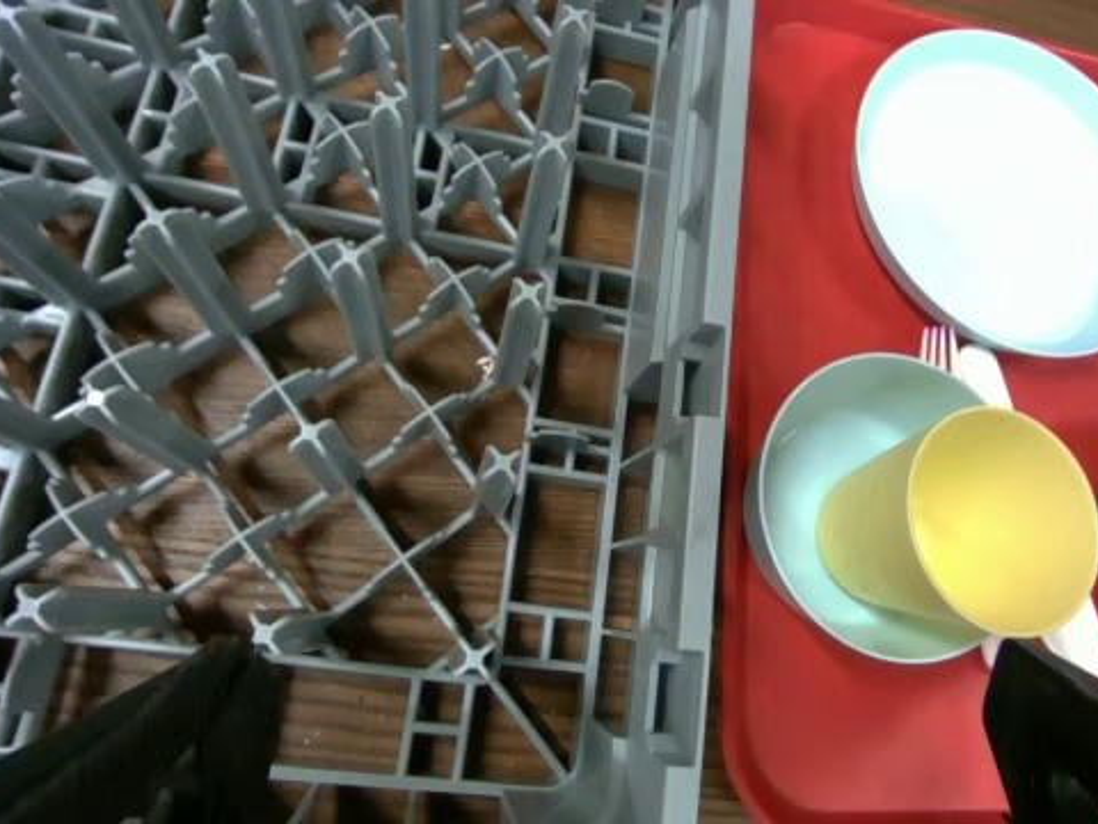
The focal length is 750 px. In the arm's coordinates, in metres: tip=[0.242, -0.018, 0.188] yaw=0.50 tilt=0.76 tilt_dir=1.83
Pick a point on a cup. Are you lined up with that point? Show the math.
Cup: at (959, 523)
Going straight down, the gripper lands at: (513, 640)
Error right in the image ≈ 0.168 m
Error up in the image ≈ 0.046 m
Image right, in the arm's axes = (cos(yaw), sin(yaw)) = (cos(0.50), sin(0.50)) = (0.878, 0.479)
Image up, in the arm's axes = (-sin(yaw), cos(yaw)) = (-0.479, 0.878)
Move = error right * image right + error up * image up = 0.168 * (0.878, 0.479) + 0.046 * (-0.479, 0.878) = (0.125, 0.121) m
Target = tip + move = (0.242, -0.018) + (0.125, 0.121) = (0.367, 0.103) m
Length of the move = sqrt(0.125^2 + 0.121^2) = 0.174 m
Lined up (within 0.02 m)? 0.174 >= 0.02, so no
